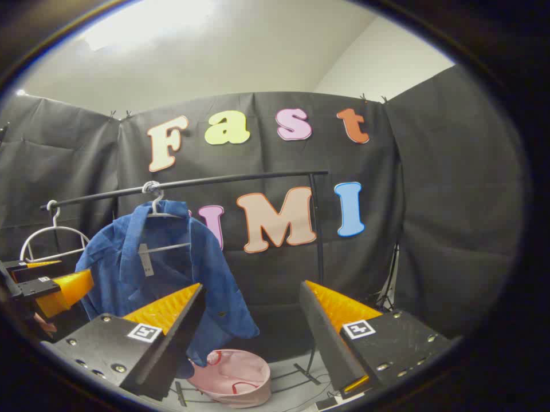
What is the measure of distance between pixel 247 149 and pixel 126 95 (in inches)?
70.79

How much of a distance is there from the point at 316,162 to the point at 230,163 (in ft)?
1.41

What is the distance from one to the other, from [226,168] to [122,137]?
791mm

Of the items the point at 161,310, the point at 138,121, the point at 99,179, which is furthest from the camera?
the point at 138,121

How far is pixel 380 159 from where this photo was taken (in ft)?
3.09

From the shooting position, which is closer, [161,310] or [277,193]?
[161,310]

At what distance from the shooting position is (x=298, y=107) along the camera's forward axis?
3.072ft

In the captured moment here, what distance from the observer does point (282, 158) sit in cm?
88.1

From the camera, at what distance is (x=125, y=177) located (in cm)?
78.2

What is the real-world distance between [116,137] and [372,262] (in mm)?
1800

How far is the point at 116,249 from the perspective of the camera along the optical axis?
0.27 m

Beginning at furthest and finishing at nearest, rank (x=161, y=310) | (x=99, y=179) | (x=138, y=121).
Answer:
(x=138, y=121), (x=99, y=179), (x=161, y=310)

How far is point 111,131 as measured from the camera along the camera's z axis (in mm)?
705

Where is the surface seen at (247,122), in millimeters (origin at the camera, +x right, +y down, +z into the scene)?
(-134, -513, 891)

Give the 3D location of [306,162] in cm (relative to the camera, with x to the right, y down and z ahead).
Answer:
(16.0, -24.4, 88.8)

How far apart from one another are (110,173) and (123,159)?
0.445 feet

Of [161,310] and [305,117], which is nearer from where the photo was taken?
[161,310]

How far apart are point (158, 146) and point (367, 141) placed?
1.21 metres

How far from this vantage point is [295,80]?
1.68m

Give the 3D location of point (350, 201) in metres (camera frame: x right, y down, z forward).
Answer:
(0.388, -0.026, 0.877)

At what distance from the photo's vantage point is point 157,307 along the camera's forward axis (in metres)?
0.08

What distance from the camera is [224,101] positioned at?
896 mm
